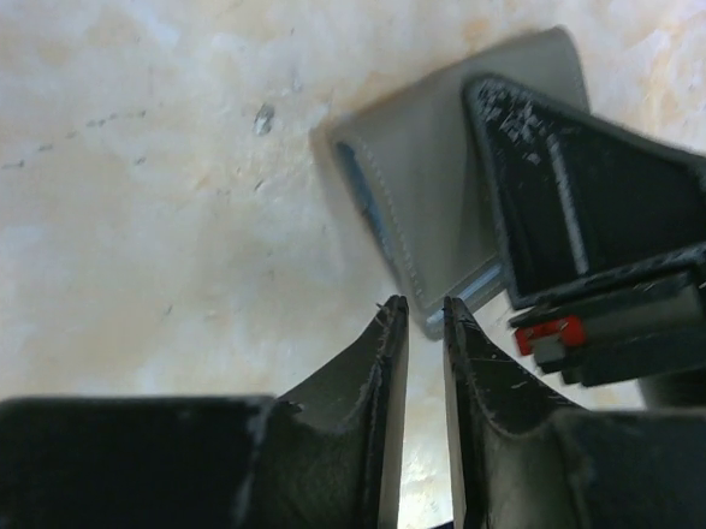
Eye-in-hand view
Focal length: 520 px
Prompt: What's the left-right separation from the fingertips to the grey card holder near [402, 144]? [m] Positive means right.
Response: -0.007

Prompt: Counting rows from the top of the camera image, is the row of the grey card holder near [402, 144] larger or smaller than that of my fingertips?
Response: smaller

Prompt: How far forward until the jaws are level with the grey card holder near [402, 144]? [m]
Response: 0.051

